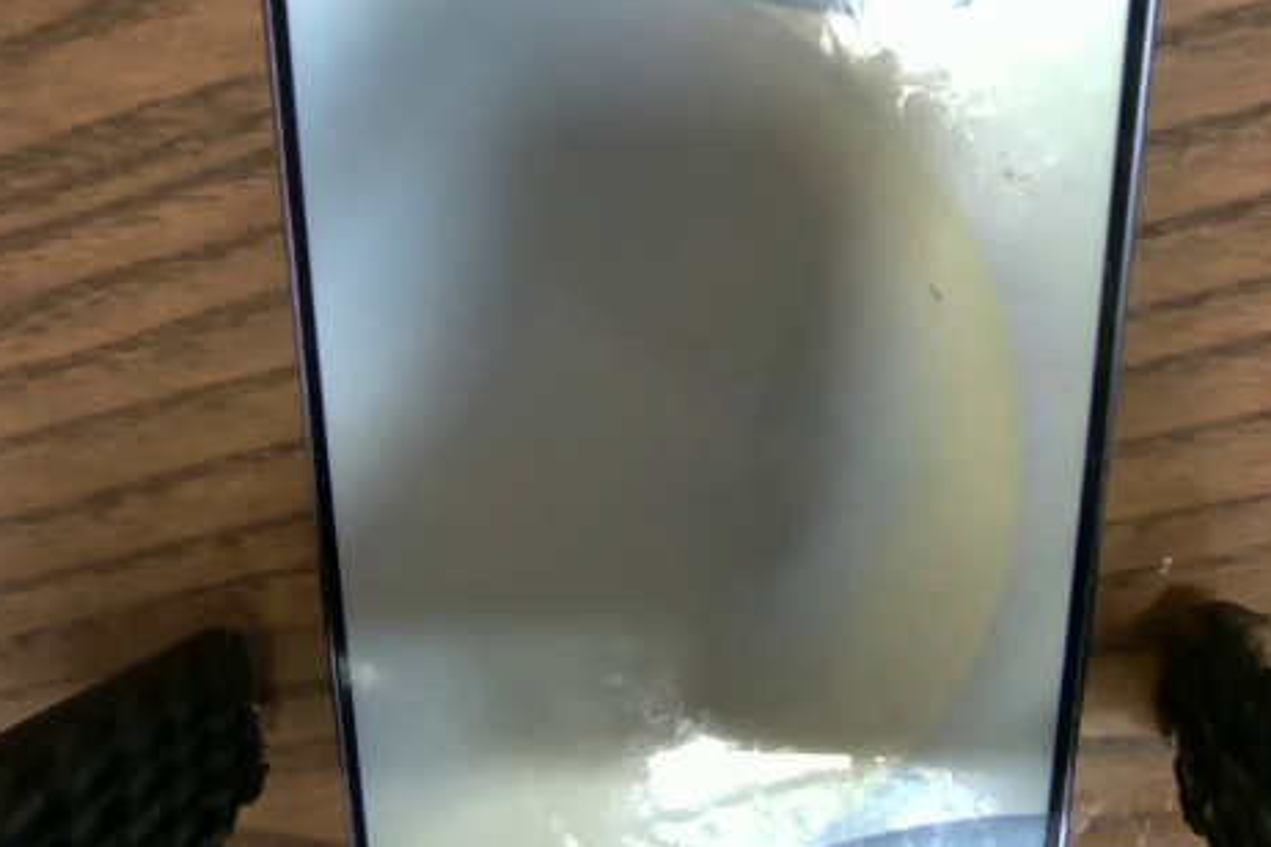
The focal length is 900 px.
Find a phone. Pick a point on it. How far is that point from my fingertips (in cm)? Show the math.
Where the fingertips would meet: at (681, 678), depth ≈ 9.5 cm
Phone: at (716, 108), depth ≈ 8.1 cm
Forward = object depth - fingertip depth = 8.1 - 9.5 = -1.4 cm
Right of the fingertips ≈ 0.3 cm
Down from the fingertips ≈ -5.7 cm
Total distance = √(forward² + right² + down²) = √((-1.4)² + 0.3² + (-5.7)²) = 5.9 cm
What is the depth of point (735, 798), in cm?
9.6
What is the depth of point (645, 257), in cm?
8.5
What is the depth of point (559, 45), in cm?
8.0
